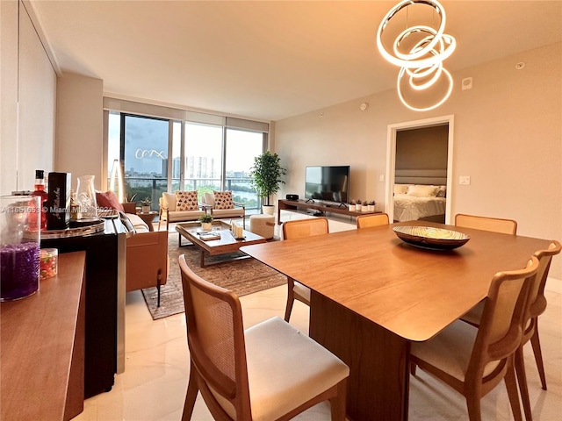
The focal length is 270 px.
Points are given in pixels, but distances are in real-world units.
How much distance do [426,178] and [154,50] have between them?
239 inches

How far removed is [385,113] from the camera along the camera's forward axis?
4496 millimetres

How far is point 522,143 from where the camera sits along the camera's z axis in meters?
3.12

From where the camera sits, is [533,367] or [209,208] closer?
[533,367]

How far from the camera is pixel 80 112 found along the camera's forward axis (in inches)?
171

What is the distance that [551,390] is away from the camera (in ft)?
5.07

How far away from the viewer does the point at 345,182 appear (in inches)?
198

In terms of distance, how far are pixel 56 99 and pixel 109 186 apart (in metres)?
1.70

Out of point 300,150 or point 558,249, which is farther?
point 300,150

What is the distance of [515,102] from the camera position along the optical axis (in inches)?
124

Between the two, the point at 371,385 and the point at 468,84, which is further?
the point at 468,84

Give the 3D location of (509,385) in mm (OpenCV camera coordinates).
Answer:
(995, 762, 1176)

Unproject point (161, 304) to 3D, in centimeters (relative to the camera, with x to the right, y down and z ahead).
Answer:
(-108, 85, 244)

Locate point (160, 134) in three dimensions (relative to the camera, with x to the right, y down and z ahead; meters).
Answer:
(-2.64, -1.66, 5.91)

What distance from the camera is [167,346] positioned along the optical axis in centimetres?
189

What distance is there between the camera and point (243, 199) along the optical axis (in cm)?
741

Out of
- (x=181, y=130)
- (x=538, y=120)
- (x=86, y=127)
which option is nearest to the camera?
(x=538, y=120)

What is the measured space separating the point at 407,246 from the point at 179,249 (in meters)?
3.49

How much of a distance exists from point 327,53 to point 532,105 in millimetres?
2393

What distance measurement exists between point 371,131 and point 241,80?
2.36m

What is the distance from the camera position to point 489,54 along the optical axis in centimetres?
319

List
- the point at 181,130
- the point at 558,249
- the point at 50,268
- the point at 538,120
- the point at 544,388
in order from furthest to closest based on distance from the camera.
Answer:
the point at 181,130
the point at 538,120
the point at 544,388
the point at 558,249
the point at 50,268

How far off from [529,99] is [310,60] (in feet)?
8.41
